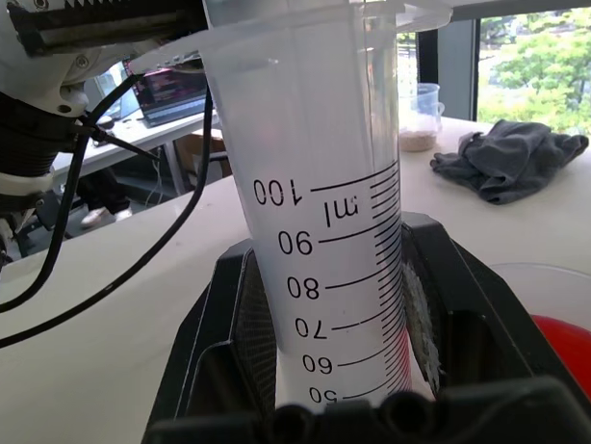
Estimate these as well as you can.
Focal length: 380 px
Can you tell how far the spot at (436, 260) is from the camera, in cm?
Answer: 6.9
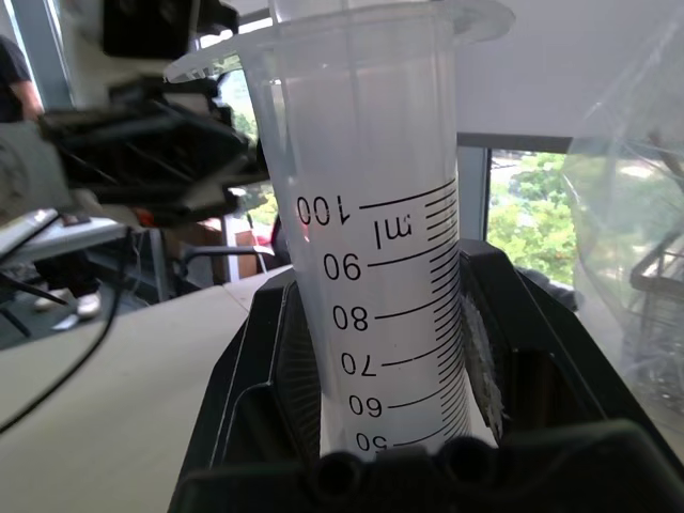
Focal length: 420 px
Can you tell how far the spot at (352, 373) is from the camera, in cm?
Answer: 8.2
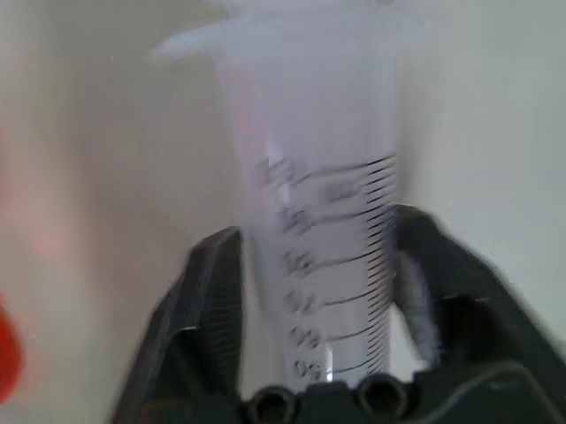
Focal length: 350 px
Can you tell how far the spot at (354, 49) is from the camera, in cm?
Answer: 7.0
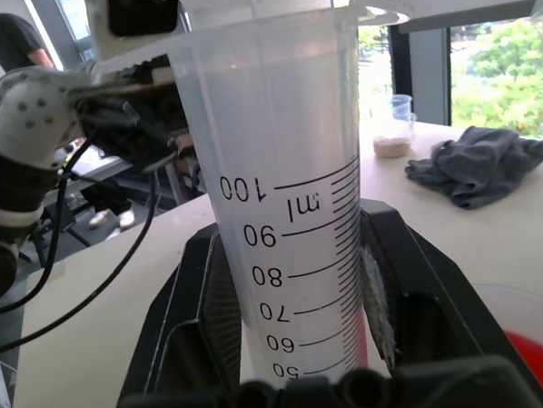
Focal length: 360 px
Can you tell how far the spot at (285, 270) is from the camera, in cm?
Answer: 7.6
